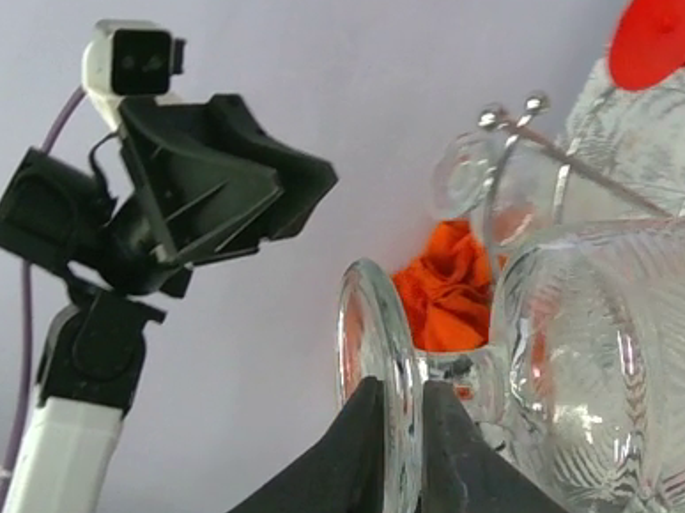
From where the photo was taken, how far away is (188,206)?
1.451 ft

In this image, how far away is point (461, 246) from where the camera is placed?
2.807 feet

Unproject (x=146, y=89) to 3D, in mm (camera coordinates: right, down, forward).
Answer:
(-120, -103, 490)

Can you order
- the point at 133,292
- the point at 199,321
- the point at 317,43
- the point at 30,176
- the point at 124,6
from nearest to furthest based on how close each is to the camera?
the point at 30,176, the point at 133,292, the point at 124,6, the point at 317,43, the point at 199,321

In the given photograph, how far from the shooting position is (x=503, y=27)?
839 millimetres

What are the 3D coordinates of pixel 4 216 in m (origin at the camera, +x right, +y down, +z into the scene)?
(-0.207, -0.024, 0.494)

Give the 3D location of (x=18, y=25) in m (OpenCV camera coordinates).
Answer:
(-0.289, -0.207, 0.726)

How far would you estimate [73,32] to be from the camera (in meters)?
0.74

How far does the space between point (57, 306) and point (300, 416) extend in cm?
29.7

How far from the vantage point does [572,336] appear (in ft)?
0.48

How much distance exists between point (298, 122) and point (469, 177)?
394 millimetres

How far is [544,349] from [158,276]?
408mm

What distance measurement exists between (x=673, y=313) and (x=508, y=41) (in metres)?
0.76

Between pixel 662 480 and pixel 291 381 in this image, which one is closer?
pixel 662 480

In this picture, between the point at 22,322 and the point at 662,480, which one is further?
the point at 22,322

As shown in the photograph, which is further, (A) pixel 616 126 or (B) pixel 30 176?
(A) pixel 616 126

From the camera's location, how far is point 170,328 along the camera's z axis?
84.2 centimetres

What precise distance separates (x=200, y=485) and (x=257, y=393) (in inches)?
5.18

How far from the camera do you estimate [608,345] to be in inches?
5.51

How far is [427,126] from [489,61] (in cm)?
10.0

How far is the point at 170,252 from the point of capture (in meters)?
0.44

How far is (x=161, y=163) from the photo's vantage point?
1.476 feet

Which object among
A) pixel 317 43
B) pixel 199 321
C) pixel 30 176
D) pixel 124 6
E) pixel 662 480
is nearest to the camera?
pixel 662 480
